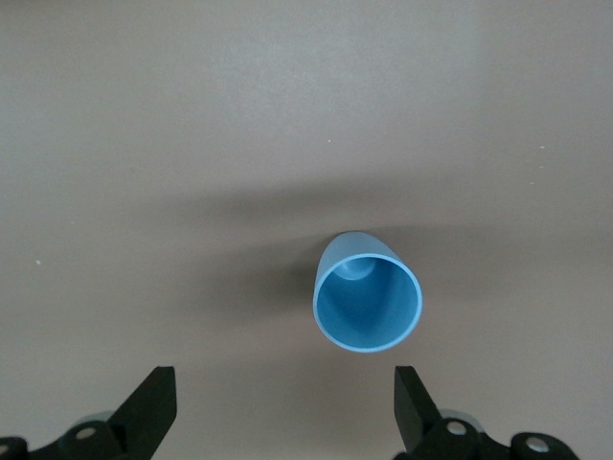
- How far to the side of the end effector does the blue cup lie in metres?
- Something like 0.064 m right.
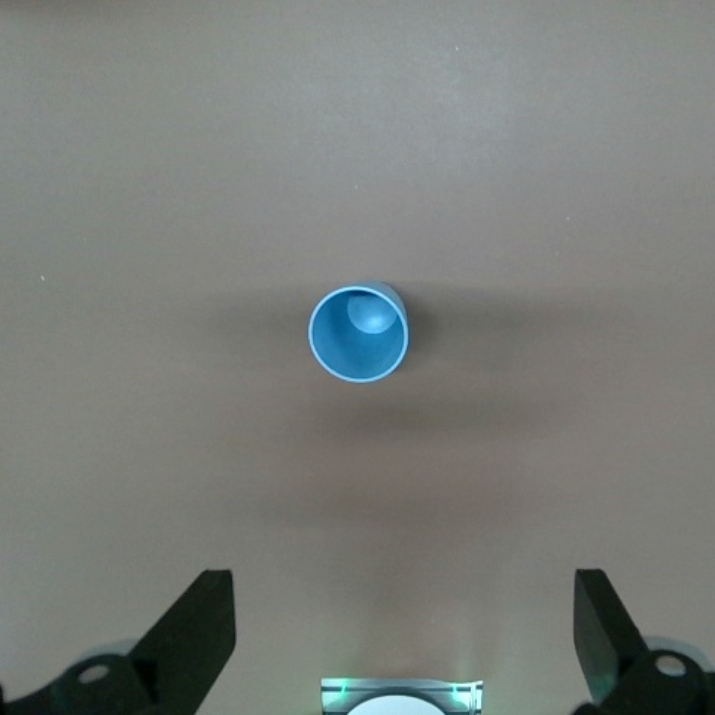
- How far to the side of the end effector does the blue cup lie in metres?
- Something like 0.070 m left.
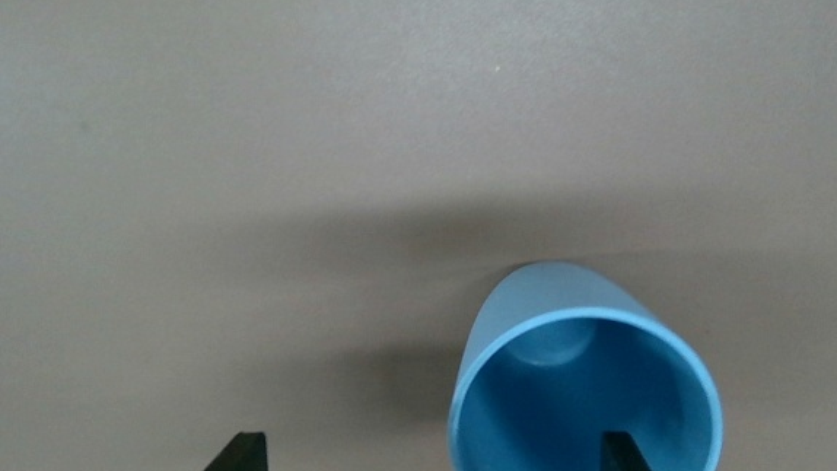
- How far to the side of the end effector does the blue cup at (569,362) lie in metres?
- Something like 0.056 m right.
